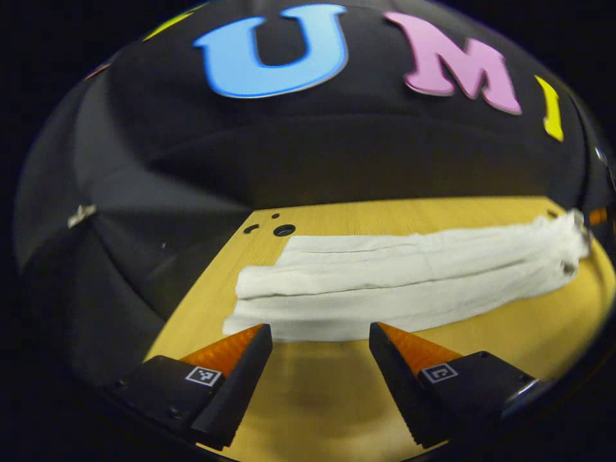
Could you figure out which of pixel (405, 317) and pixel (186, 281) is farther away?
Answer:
pixel (186, 281)
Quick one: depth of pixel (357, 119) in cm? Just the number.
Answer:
35.9
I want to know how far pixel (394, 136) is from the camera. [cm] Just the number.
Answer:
37.9
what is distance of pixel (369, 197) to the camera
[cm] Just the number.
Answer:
51.6
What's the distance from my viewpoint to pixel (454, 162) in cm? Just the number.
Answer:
39.8
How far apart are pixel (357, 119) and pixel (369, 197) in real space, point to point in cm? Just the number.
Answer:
23.5
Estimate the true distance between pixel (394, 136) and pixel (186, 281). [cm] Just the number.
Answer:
71.4
